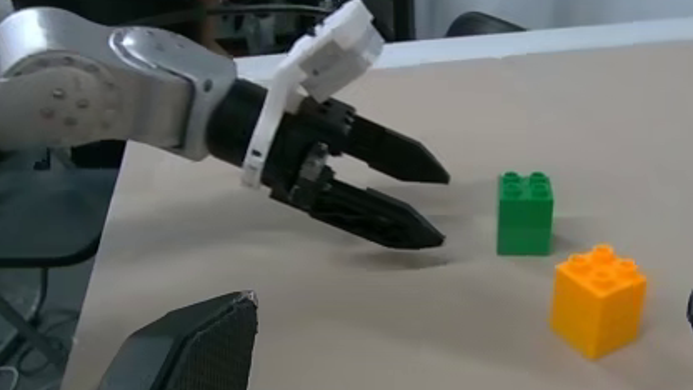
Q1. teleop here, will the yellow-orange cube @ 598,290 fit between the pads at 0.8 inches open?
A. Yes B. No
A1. B.

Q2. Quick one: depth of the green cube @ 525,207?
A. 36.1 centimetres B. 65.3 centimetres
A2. A.

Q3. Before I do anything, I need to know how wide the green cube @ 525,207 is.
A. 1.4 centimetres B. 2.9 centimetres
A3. B.

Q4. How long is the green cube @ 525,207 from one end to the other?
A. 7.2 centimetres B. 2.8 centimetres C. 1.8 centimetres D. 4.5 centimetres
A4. D.

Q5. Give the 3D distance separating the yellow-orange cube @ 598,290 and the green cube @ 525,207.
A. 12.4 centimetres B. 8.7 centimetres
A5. B.

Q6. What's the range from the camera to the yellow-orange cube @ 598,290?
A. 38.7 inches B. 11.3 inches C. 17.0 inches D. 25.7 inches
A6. B.

